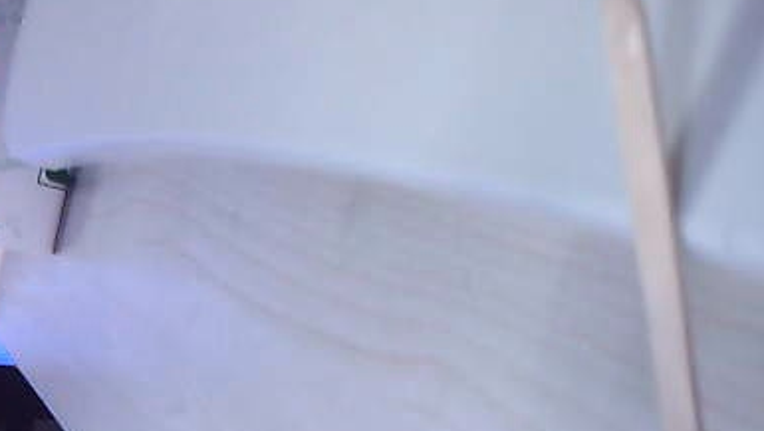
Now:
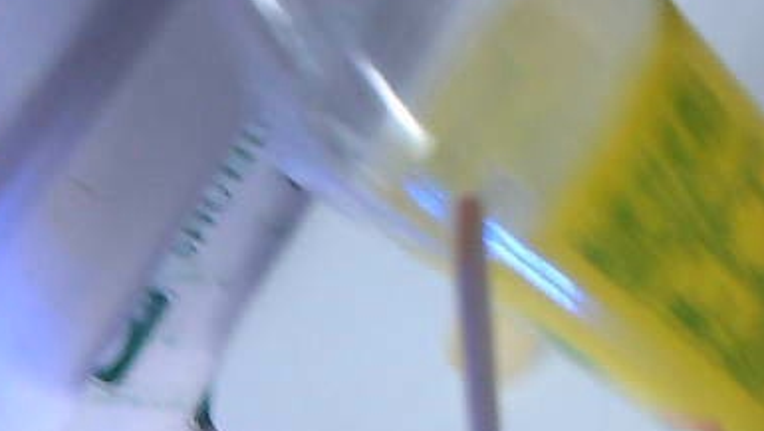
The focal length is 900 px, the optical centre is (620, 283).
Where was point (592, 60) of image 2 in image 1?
out of view
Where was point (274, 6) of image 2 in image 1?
out of view
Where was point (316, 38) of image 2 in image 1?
out of view
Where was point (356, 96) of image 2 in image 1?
out of view
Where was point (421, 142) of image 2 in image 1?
out of view
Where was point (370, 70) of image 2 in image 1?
out of view
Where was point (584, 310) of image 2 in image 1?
out of view
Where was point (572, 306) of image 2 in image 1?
out of view
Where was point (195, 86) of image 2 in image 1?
out of view
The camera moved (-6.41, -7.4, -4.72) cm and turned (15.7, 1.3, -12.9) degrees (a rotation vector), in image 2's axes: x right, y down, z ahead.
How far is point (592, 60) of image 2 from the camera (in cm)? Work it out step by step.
Same point in image 1: out of view, so can't triangulate
Depth by eye ~ 13.4 cm
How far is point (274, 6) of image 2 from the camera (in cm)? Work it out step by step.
Same point in image 1: out of view, so can't triangulate
Depth by eye ~ 12.7 cm
